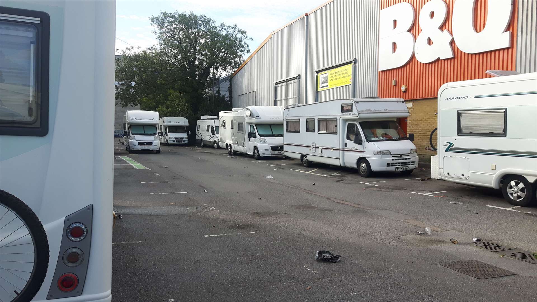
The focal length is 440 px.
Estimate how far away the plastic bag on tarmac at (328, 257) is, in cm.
593.0
